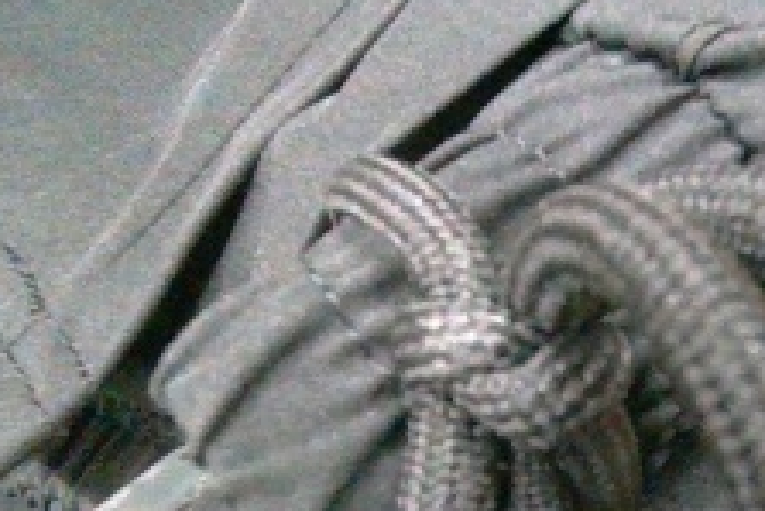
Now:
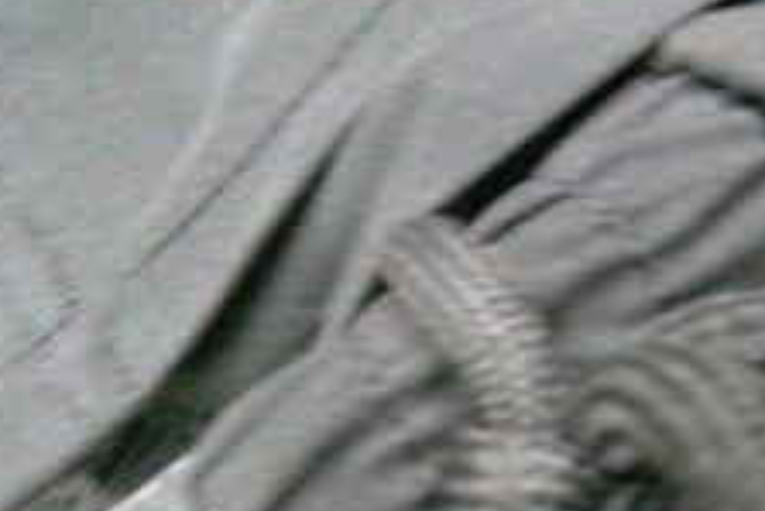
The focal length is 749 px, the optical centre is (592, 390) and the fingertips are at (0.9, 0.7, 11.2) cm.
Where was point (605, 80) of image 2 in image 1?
[519, 49]
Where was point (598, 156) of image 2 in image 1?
[519, 104]
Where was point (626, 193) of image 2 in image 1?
[543, 132]
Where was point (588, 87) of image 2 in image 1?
[505, 53]
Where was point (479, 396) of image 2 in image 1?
[424, 277]
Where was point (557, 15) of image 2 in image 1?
[468, 12]
